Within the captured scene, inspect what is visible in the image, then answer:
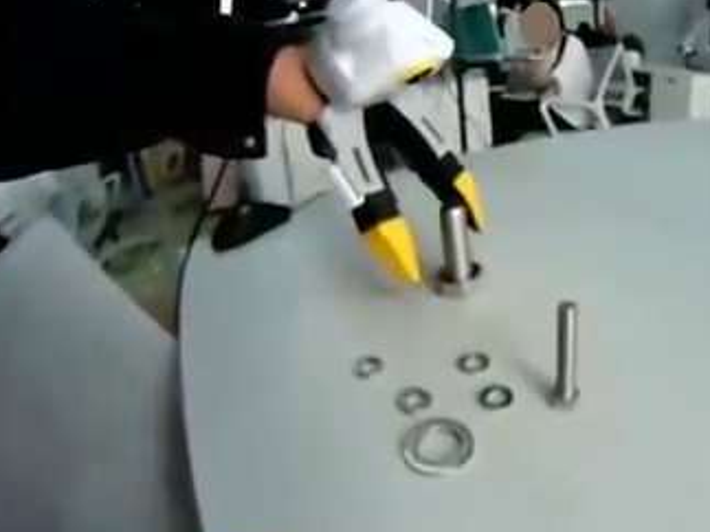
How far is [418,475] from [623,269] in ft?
0.783

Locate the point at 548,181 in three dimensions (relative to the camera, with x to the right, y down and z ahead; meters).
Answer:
(0.233, -0.112, 0.539)

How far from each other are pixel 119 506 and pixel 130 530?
1.6 centimetres

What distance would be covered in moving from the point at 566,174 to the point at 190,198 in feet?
14.811

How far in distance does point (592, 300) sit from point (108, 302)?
37.2 cm

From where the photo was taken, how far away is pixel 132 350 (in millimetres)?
335

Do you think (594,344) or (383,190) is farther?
(383,190)

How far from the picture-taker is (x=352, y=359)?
29.8 cm

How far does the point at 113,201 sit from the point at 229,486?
14.450 feet

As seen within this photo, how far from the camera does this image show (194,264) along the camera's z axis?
0.547 meters

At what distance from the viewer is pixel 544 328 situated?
27.7 centimetres

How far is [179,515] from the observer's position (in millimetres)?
228

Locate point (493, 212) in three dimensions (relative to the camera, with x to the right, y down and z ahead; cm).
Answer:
(14.2, -5.9, 47.3)

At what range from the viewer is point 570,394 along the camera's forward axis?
212 mm

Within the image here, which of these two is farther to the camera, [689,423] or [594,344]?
[594,344]

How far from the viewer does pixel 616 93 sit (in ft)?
9.613

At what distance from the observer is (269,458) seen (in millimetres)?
237

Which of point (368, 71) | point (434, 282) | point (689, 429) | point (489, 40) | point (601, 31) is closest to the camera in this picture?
point (689, 429)

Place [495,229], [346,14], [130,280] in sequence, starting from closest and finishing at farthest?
[346,14]
[495,229]
[130,280]

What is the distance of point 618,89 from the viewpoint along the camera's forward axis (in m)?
2.905

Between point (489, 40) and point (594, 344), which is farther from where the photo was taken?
point (489, 40)

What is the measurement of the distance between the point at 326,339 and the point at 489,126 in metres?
2.126

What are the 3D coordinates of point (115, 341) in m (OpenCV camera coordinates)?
(-0.188, 0.047, 0.322)
